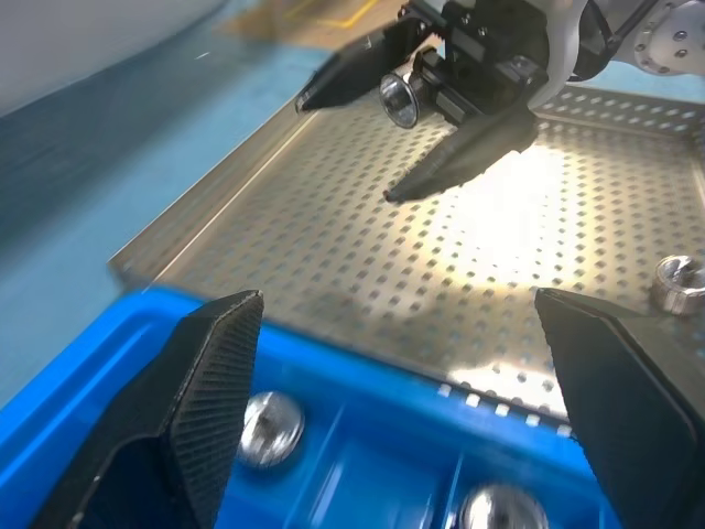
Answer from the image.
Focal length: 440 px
- What is the distance between the camera and the spot at 231,164 in m? Reply in plain English.
- The camera is 0.373 m from the spot at 231,164.
- What is the distance between the camera and the spot at 51,187 in m? Reply in plain English.
- The camera is 0.397 m from the spot at 51,187.
- What is the distance between the camera and the spot at 653,130 in m? Reply in plain English.
- The camera is 0.451 m from the spot at 653,130.
